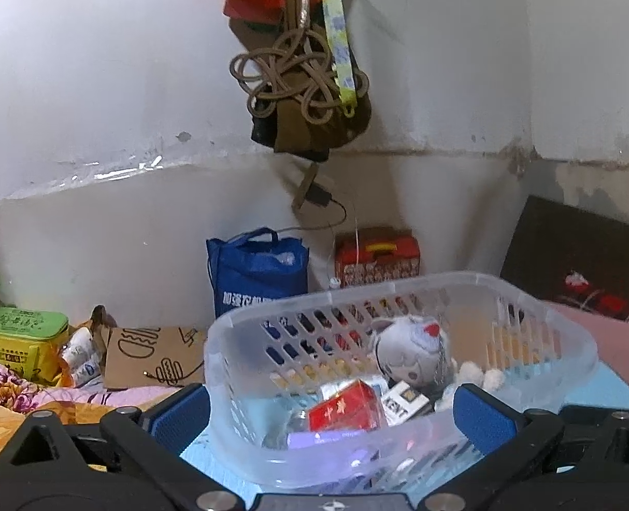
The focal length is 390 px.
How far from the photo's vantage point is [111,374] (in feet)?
2.946

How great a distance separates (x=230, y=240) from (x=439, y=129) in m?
0.729

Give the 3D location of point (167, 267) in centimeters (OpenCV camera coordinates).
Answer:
(-40.7, 2.7, 101.1)

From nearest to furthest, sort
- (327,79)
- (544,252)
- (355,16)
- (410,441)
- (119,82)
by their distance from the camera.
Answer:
(410,441)
(327,79)
(119,82)
(355,16)
(544,252)

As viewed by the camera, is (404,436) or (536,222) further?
(536,222)

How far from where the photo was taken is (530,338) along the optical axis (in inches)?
11.89

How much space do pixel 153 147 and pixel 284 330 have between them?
793mm

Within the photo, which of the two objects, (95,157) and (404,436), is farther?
(95,157)

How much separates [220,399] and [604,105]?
1.325 metres

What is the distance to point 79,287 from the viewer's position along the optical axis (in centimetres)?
94.4

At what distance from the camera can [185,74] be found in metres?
0.901

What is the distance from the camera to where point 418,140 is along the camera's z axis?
44.61 inches

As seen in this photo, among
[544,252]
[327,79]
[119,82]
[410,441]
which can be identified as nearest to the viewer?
[410,441]

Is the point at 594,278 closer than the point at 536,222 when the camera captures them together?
Yes

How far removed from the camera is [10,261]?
2.815 feet

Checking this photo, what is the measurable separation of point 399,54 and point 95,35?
875 mm

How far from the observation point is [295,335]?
345mm

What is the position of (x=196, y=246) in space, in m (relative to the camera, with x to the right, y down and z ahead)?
(-0.322, -0.029, 1.023)

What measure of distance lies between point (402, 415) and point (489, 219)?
1.178 metres

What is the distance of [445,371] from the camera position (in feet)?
0.964

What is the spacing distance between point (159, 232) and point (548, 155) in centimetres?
130.6

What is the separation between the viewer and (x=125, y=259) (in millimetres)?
969

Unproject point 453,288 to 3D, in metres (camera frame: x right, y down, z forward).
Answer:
(0.141, 0.032, 0.375)
